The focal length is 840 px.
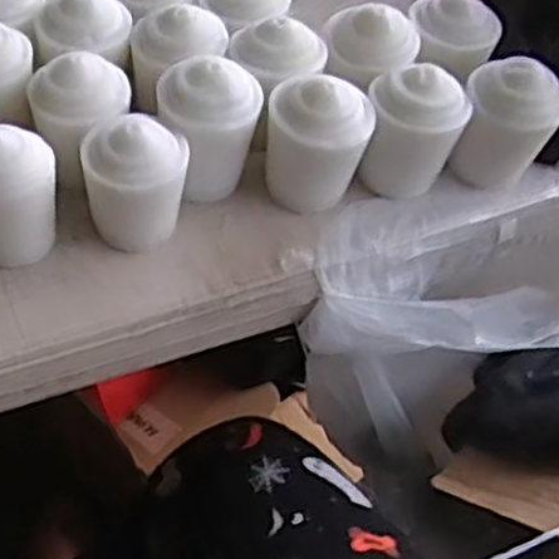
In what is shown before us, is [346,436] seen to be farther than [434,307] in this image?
Yes

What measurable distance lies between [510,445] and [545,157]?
0.193 metres

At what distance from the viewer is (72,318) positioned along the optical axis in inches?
17.53

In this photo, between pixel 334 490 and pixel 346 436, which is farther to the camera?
pixel 346 436

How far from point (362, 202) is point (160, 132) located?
14.1cm

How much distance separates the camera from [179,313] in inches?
18.29

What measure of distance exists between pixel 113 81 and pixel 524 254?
291 millimetres

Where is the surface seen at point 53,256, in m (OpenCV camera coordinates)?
(-0.128, -0.013, 0.466)

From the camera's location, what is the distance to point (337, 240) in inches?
19.89

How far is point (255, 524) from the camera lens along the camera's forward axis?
0.554 metres

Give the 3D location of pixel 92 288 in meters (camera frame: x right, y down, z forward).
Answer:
(-0.104, 0.005, 0.457)

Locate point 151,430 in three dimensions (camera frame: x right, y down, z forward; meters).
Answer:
(-0.158, 0.186, 1.016)

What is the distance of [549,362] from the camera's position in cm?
65.2

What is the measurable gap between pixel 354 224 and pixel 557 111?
0.412ft

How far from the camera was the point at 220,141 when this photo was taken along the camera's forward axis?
0.470m

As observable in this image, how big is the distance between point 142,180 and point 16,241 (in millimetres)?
77

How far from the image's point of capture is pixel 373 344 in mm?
537

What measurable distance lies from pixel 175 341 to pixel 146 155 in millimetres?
107

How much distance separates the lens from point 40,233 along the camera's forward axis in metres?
0.452

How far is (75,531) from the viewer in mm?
952
